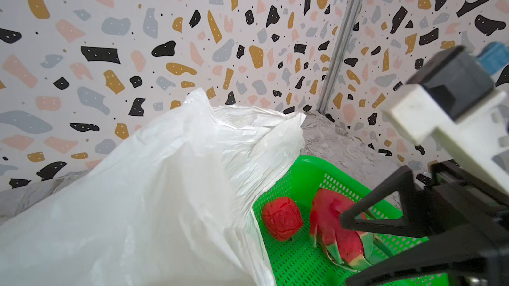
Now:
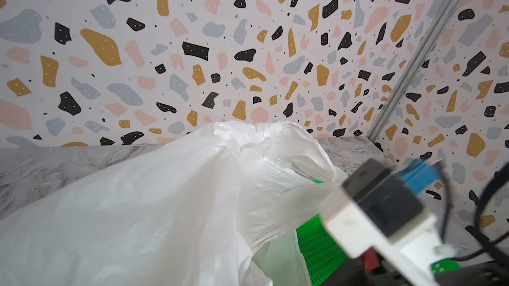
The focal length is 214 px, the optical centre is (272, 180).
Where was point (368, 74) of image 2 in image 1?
[303, 47]
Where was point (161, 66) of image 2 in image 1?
[62, 80]
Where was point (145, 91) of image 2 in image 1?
[50, 113]
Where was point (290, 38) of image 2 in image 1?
[211, 22]
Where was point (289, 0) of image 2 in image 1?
out of view
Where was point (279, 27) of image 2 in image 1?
[196, 11]
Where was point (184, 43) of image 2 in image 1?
[83, 48]
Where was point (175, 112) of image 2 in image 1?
[97, 129]
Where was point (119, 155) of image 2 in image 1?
[39, 195]
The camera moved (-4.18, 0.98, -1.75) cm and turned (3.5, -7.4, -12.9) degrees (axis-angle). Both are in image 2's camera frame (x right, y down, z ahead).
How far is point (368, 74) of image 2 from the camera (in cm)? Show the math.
Same point in image 1: (303, 47)
Lens distortion: small, but non-square pixels can throw off triangulation
Depth ~ 67.4 cm
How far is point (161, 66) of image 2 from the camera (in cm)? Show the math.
Same point in image 1: (62, 80)
Lens distortion: small, but non-square pixels can throw off triangulation
Depth ~ 43.7 cm
